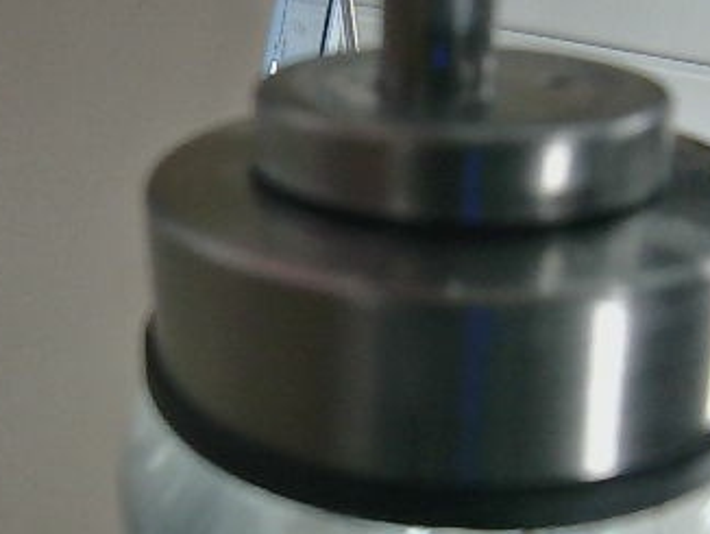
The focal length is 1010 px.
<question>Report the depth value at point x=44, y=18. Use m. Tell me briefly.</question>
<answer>The camera is 0.355m from point x=44, y=18.</answer>
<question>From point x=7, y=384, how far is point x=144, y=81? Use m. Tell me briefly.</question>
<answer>roughly 0.152m</answer>
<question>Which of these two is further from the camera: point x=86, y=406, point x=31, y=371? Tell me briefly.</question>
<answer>Point x=86, y=406 is farther.</answer>
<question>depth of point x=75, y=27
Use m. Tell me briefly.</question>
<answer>It's 0.378m away.</answer>
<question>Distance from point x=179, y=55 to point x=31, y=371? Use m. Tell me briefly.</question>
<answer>They're about 0.175m apart.</answer>
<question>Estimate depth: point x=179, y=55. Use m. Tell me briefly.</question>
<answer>The camera is 0.488m from point x=179, y=55.</answer>
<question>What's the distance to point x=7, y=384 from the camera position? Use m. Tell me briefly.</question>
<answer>Maybe 0.382m.</answer>
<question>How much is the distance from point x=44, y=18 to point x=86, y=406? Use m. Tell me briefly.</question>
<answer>~0.188m</answer>
